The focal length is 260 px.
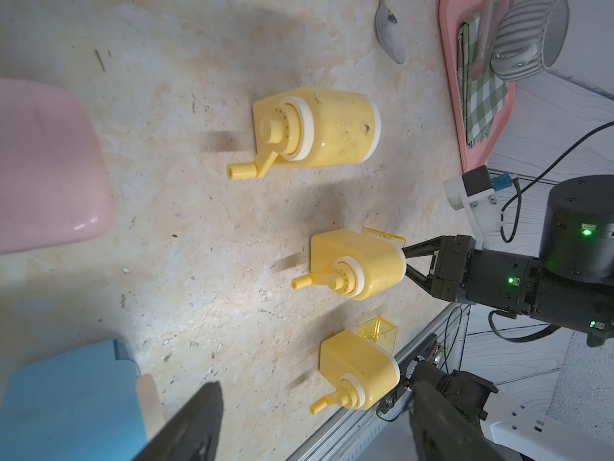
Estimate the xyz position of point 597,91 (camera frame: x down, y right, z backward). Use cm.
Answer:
(-23.0, 51.4, -46.7)

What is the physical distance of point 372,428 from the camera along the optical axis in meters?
0.474

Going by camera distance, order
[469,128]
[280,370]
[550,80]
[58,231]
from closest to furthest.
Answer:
1. [58,231]
2. [280,370]
3. [469,128]
4. [550,80]

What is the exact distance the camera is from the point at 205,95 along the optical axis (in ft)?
0.607

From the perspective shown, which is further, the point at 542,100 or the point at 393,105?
the point at 542,100

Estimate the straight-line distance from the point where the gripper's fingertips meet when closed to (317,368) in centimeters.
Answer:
27.1

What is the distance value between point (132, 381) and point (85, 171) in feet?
0.367

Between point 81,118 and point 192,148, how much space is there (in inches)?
3.69

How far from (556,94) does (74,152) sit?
2.404ft

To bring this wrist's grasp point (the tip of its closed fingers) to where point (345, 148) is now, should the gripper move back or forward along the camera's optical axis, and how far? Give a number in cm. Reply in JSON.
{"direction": "forward", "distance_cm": 8.1}

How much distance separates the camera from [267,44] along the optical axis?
20.7cm

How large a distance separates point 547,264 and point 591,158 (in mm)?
464

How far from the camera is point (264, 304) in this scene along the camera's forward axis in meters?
0.259

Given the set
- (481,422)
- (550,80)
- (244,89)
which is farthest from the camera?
(550,80)

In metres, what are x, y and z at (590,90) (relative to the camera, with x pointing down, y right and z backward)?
(-0.235, 0.509, -0.473)

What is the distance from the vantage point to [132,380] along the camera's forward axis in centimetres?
14.3

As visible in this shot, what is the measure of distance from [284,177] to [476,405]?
0.449 m

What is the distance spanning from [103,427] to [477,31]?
56.9 cm

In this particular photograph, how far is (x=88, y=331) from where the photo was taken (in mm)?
167

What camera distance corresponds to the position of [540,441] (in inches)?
13.52

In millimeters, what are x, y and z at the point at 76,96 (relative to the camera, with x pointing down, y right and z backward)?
(-69, -127, -143)

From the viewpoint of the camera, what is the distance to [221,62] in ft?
0.616

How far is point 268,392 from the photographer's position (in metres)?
0.288

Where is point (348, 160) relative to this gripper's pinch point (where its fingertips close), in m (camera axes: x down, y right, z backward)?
(-0.100, 0.031, -0.093)

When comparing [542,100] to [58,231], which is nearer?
[58,231]

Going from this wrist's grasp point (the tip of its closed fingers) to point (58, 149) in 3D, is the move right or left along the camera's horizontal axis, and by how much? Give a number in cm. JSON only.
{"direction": "left", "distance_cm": 8.6}

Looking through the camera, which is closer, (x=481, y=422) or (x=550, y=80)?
(x=481, y=422)
